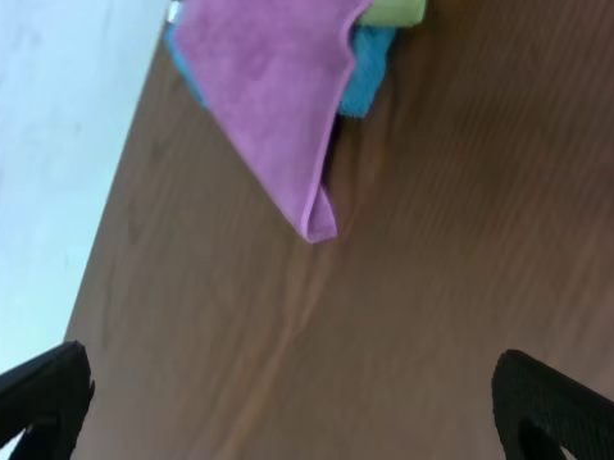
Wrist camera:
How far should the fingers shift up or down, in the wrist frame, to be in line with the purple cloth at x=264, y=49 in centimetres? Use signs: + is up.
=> 6.4
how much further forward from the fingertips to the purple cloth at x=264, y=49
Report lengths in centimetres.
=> 25.5
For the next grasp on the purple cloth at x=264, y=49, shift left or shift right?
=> left
